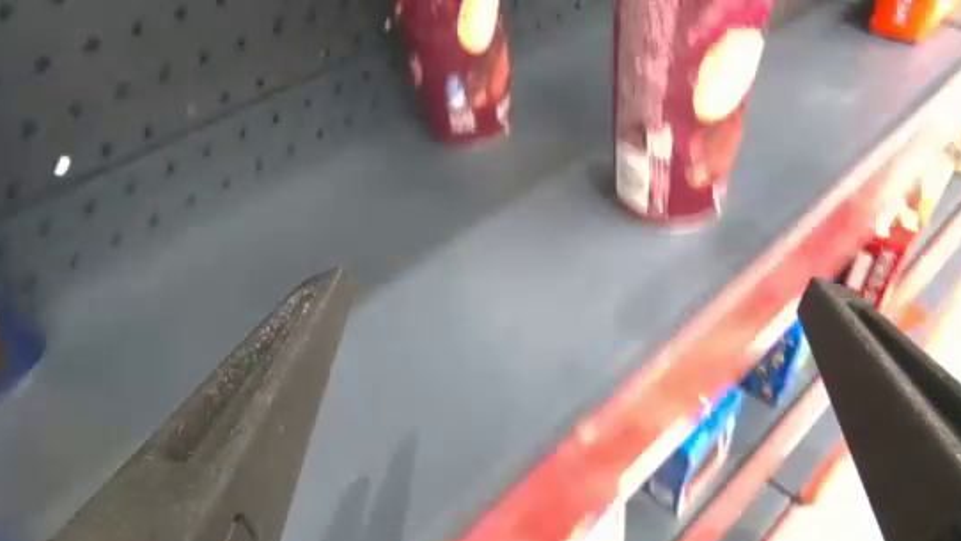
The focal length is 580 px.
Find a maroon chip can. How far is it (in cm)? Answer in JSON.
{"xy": [688, 41], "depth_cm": 28.3}
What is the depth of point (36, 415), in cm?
27.6
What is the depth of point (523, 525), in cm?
24.5
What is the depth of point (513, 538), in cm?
24.3
